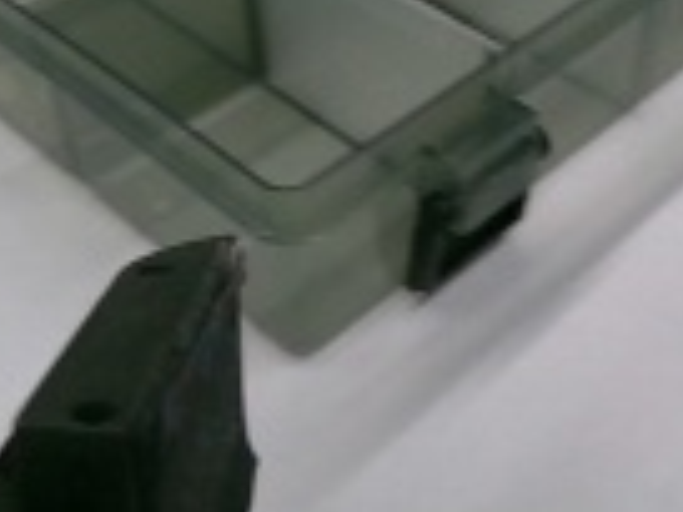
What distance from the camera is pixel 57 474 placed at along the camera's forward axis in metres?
0.076

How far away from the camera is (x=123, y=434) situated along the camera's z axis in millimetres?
75

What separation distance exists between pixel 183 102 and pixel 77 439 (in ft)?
0.526

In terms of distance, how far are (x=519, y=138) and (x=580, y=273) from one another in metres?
0.033

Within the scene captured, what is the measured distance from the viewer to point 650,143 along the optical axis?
0.744ft

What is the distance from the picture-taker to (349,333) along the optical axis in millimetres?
194

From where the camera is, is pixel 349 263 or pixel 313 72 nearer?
pixel 349 263

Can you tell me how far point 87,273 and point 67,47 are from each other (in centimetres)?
4.4

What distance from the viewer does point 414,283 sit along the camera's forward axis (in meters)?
0.192

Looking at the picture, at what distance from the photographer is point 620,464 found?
6.81 inches

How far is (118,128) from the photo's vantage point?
182mm

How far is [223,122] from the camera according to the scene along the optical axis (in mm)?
233

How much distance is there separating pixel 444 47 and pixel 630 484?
80mm

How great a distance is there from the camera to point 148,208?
20.2cm

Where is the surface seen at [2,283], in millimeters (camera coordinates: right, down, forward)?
(-62, 5, 206)

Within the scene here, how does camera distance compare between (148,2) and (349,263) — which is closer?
(349,263)

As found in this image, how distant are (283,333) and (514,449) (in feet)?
0.143

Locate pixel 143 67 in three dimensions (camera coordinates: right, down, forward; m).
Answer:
(-0.037, -0.036, 0.214)

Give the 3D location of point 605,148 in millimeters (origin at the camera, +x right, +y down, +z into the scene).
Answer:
(55, -22, 226)

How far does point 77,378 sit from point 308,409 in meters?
0.104

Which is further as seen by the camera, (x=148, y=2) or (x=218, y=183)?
(x=148, y=2)
